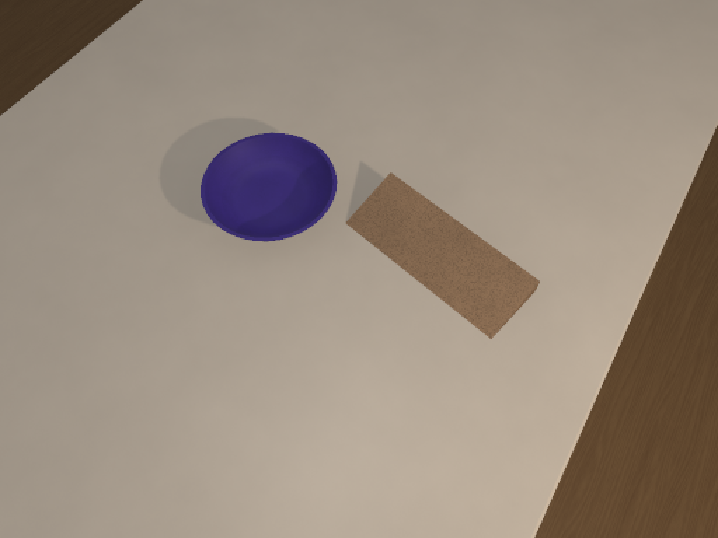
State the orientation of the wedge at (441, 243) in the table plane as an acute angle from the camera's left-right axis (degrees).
44 deg
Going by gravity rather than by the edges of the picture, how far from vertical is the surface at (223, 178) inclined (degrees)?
48 deg
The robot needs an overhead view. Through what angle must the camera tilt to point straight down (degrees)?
30 deg
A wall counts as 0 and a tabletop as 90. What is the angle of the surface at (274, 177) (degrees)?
89 deg
